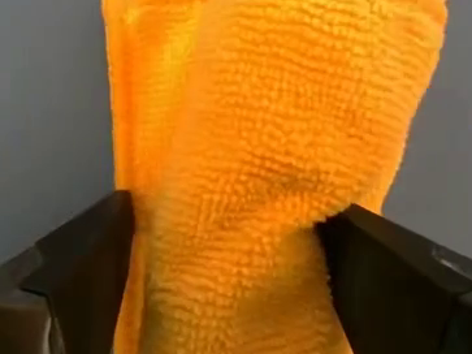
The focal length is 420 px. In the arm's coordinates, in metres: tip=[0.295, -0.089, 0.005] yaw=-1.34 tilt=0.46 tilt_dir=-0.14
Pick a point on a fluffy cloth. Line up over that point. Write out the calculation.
Fluffy cloth: at (307, 136)
Where the gripper would land: (219, 212)
Offset right in the image: about 0.010 m
Offset up in the image: about 0.018 m
Image right, in the arm's axes = (cos(yaw), sin(yaw)) = (cos(-1.34), sin(-1.34)) = (0.229, -0.973)
Image up, in the arm's axes = (-sin(yaw), cos(yaw)) = (0.973, 0.229)
Move = offset right * image right + offset up * image up = 0.010 * (0.229, -0.973) + 0.018 * (0.973, 0.229) = (0.020, -0.006) m
Target = tip + move = (0.295, -0.089) + (0.020, -0.006) = (0.315, -0.095) m
Length of the move = sqrt(0.020^2 + (-0.006)^2) = 0.021 m
Lined up to begin with (within 0.02 m)? 0.021 >= 0.02, so no
